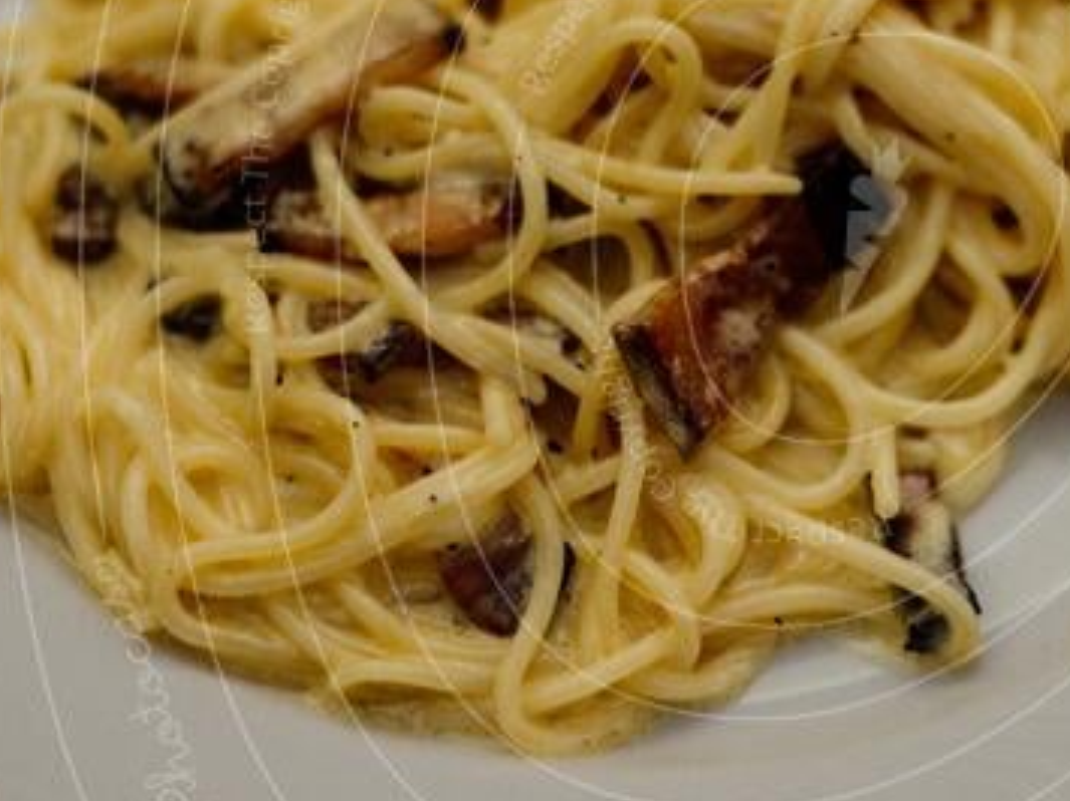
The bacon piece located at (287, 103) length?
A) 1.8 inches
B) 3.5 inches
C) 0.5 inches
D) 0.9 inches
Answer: A
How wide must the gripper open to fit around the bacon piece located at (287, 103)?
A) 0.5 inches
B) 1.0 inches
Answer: A
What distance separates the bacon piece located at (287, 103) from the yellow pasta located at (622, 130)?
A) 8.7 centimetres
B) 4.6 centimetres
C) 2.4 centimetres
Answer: B
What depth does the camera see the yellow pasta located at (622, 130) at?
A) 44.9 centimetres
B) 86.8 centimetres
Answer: A
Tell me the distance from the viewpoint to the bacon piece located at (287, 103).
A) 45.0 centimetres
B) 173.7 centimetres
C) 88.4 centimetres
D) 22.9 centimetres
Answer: A
